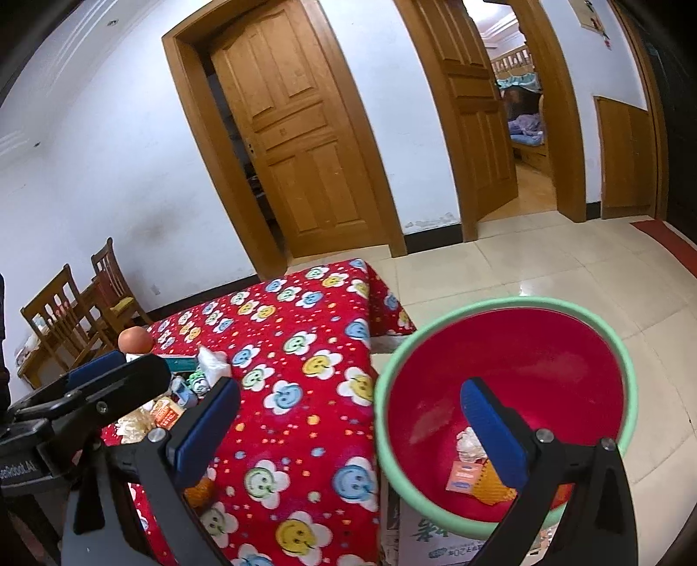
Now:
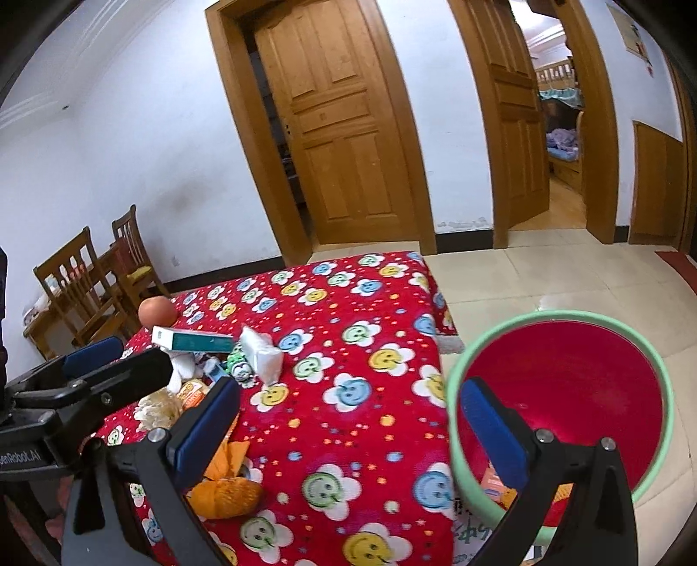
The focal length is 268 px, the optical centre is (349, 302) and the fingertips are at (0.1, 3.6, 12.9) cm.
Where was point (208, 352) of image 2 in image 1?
[177, 372]
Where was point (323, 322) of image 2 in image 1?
[269, 336]
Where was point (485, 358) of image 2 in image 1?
[426, 354]
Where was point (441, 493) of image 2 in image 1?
[359, 485]
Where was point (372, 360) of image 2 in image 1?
[305, 366]
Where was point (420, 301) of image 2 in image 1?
[354, 307]
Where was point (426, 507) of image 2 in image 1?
[344, 498]
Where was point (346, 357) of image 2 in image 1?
[285, 365]
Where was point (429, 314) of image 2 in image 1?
[362, 318]
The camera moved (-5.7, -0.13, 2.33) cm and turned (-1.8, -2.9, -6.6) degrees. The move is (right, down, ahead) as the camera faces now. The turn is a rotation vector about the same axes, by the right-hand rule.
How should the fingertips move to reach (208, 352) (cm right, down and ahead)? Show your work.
Same point in image 1: (177, 372)
Lens distortion: too large to triangulate
Depth ≈ 29.0 cm
Right of the camera ≈ -17.2 cm
Down from the camera ≈ 6.1 cm
From the fingertips = (right, down, depth) - fingertips = (-17.2, 6.1, 29.0) - (0.1, 3.6, 12.9) = (-17.3, 2.5, 16.1) cm
Between the fingers? no
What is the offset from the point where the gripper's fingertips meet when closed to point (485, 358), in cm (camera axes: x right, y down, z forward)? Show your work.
Same point in image 1: (426, 354)
Lens distortion: too large to triangulate
Depth ≈ 25.3 cm
Right of the camera ≈ 14.4 cm
Down from the camera ≈ 6.0 cm
From the fingertips = (right, down, depth) - fingertips = (14.4, 6.0, 25.3) - (0.1, 3.6, 12.9) = (14.3, 2.4, 12.4) cm
Between the fingers? no
